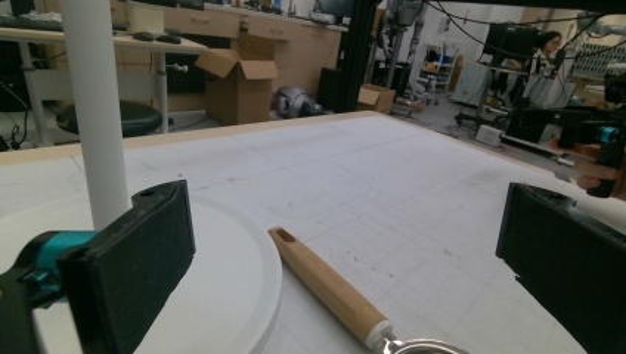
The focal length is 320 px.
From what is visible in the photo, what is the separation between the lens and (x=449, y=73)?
4.972 meters

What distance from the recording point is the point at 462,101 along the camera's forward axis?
487.3 cm

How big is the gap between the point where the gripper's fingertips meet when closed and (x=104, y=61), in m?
0.130

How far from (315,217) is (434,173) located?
0.796 feet

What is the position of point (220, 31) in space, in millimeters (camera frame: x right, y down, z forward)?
(-739, -1162, 2548)

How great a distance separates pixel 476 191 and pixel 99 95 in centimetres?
43.4

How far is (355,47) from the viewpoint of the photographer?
1532 mm

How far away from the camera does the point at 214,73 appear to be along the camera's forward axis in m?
2.164

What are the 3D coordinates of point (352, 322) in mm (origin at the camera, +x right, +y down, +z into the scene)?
(23, 88, 192)

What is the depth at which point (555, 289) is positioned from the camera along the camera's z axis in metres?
0.074

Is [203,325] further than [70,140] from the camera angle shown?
No

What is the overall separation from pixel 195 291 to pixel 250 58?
8.302ft

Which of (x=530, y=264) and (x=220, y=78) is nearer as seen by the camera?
(x=530, y=264)

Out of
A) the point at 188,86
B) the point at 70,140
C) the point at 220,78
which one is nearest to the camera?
the point at 70,140

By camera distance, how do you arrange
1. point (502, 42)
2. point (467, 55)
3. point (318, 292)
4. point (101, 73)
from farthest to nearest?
point (467, 55) → point (502, 42) → point (318, 292) → point (101, 73)

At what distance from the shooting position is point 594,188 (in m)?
0.353

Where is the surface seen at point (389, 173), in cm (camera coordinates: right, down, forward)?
(10.5, -0.5, 44.6)

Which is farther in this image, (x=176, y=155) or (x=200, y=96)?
(x=200, y=96)

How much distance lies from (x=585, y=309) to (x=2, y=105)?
2824mm

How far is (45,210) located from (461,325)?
1.035 feet

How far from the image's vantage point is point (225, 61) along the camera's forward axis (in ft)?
6.918

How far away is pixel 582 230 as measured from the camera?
0.068 metres

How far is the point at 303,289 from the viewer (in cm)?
22.5

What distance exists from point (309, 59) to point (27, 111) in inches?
90.62

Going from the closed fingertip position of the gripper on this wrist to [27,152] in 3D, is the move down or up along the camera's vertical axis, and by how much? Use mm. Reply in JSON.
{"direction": "up", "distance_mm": 33}

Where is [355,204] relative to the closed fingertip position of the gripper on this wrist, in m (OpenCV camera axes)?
(0.036, 0.022, 0.236)

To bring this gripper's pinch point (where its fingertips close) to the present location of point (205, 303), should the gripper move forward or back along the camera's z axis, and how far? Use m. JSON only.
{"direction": "forward", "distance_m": 0.076}
